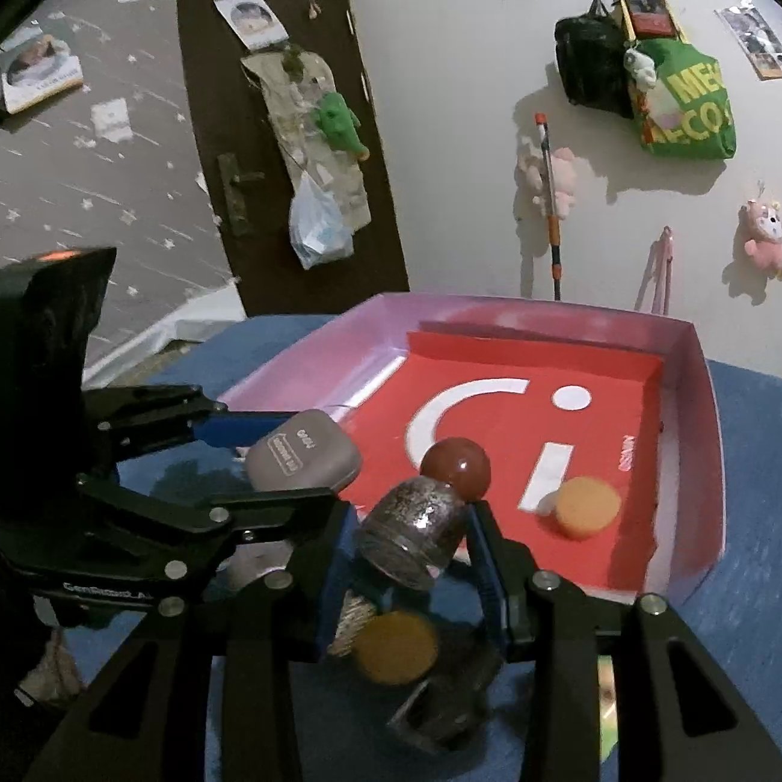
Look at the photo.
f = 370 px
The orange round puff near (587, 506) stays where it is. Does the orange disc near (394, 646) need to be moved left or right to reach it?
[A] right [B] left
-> A
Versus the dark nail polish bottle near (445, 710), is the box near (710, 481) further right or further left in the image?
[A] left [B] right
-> B
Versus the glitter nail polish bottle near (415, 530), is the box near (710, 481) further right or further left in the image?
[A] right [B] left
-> A
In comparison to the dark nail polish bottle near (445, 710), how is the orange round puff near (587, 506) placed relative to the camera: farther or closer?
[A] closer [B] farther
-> B
